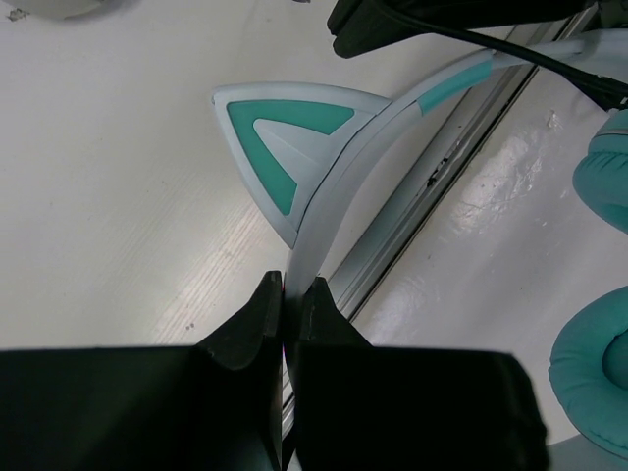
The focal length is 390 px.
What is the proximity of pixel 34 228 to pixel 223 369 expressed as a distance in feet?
1.379

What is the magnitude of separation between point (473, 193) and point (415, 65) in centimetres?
13.8

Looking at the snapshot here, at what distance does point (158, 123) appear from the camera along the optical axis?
14.51 inches

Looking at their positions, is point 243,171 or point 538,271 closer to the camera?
point 243,171

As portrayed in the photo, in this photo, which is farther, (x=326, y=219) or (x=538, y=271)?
(x=538, y=271)

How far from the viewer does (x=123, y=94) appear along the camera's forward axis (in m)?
0.366

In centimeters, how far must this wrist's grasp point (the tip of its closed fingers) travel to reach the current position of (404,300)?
25.4

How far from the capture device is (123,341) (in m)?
0.379

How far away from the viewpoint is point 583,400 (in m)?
0.154

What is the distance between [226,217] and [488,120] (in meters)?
0.275

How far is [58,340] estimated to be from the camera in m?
0.376

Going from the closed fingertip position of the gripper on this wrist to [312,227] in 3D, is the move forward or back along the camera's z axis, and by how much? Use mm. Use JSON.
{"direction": "back", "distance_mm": 27}

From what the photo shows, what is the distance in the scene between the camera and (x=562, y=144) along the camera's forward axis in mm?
376

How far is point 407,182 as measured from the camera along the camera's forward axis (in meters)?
0.380

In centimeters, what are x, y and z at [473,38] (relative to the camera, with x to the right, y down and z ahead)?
(4.8, -6.0, 11.4)

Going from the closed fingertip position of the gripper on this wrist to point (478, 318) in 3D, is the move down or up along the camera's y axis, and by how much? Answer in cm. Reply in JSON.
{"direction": "down", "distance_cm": 6.3}

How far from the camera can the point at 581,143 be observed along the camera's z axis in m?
0.377

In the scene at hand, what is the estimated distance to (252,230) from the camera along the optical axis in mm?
377

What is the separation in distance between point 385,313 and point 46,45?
414 millimetres

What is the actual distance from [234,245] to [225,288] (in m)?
0.044

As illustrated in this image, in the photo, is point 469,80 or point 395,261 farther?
point 395,261

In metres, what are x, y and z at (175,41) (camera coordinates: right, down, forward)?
(-0.133, -0.189, 0.365)

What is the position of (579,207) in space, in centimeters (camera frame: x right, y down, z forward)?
(26.5, -3.2, 38.1)

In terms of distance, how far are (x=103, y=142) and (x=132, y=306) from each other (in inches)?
6.35

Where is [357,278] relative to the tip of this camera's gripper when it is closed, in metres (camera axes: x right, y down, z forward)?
(0.049, 0.022, 0.234)
